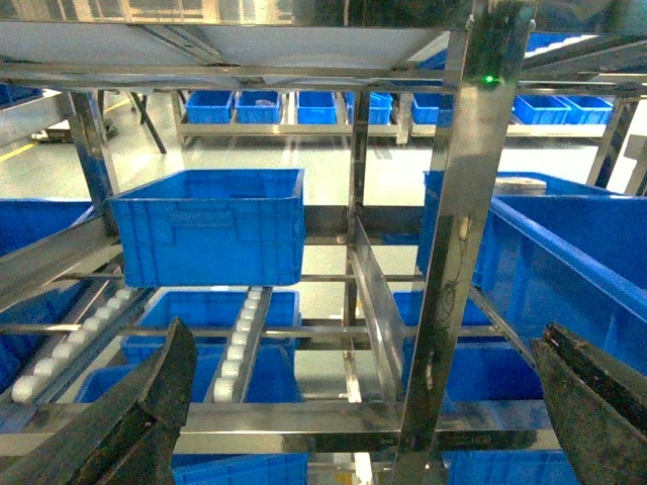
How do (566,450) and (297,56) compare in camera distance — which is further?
(297,56)

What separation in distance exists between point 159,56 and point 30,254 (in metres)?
0.623

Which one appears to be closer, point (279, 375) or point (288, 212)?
point (288, 212)

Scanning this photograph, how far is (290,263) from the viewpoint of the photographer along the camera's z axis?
728mm

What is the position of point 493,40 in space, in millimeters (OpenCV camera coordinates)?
(95, -125, 240)

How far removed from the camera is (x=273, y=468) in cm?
69.6

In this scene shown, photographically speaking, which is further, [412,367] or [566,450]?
[412,367]

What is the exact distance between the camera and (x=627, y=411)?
0.072 m

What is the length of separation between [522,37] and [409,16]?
0.226ft

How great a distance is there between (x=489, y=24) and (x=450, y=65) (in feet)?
0.117

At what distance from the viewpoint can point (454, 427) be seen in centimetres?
43.6

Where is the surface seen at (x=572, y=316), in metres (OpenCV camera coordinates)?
(0.267, 0.073, 0.450)

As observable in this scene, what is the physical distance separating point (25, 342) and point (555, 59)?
1.141m

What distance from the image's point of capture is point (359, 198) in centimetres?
108.4

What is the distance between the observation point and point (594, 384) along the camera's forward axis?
0.078m

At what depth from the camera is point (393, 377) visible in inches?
20.81

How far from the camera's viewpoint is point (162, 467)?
8.6cm

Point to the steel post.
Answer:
[456,243]
